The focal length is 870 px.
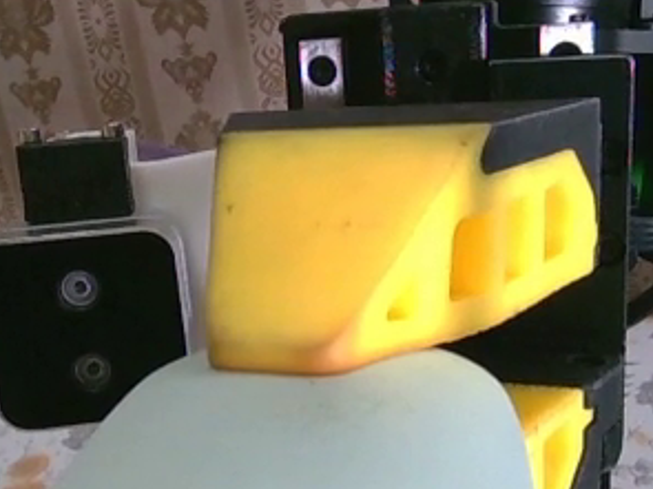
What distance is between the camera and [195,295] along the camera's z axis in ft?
0.59

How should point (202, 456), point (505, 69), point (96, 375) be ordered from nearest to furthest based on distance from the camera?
point (202, 456)
point (505, 69)
point (96, 375)

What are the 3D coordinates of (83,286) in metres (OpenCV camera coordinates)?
(-0.049, 0.009, 0.172)

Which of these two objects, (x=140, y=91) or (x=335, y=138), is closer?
(x=335, y=138)

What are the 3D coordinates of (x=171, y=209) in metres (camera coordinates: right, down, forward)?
(-0.034, -0.007, 0.187)

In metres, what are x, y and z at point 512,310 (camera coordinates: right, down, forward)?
(0.024, 0.009, 0.111)

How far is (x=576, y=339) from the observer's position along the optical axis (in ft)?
0.51

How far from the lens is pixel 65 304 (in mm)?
172

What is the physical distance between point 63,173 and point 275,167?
92 millimetres

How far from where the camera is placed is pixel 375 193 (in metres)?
0.10

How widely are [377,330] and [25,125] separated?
0.73 metres

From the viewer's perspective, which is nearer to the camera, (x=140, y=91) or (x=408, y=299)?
(x=408, y=299)

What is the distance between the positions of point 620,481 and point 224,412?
450mm

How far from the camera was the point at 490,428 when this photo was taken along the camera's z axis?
0.08 metres

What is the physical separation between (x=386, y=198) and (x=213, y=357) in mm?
26

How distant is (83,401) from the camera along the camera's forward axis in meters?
0.18

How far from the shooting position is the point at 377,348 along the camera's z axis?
0.09 m

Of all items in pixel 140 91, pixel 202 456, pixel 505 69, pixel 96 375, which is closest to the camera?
pixel 202 456

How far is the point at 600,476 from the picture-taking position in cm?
14.4

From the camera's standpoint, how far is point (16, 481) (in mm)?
579

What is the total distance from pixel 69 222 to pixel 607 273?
10.9 centimetres

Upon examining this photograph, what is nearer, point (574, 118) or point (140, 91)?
point (574, 118)

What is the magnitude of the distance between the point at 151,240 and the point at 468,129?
8.7 cm
